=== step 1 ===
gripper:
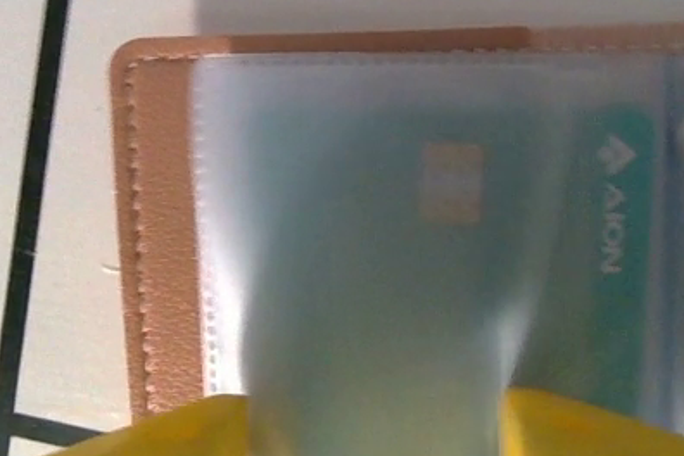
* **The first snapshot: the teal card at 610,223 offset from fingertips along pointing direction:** 0.5 inches
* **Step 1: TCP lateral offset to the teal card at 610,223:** 1.3 inches right
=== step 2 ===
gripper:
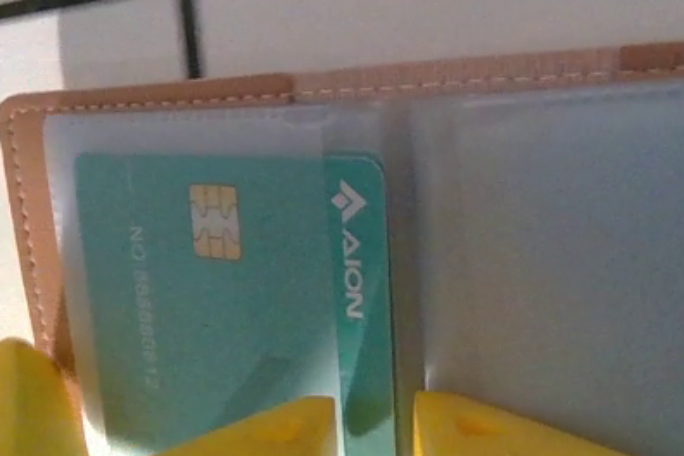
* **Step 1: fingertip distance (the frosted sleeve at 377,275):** 0.8 inches
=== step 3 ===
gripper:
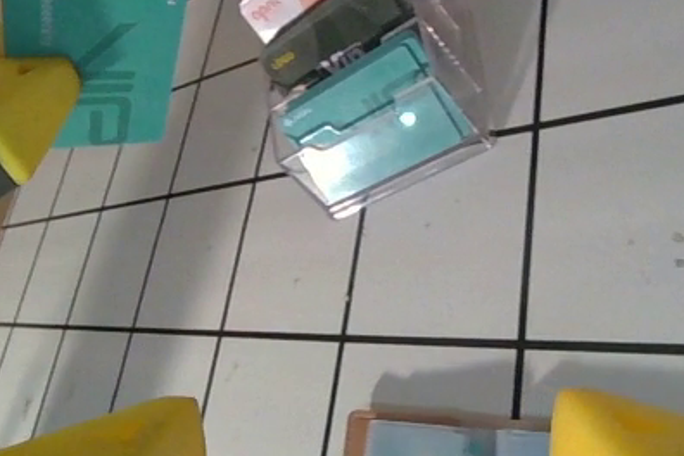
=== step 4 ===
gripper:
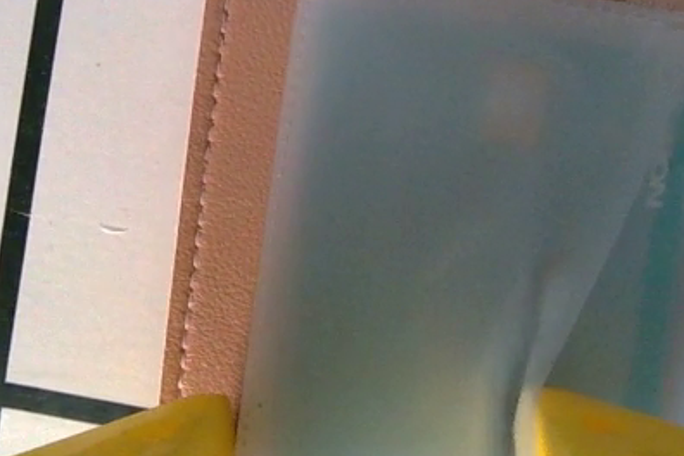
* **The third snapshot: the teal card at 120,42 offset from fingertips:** 3.1 inches left, 0.5 inches up and 5.8 inches forward
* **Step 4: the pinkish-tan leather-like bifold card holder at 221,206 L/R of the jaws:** left
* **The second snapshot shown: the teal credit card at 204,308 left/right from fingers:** 1.0 inches left
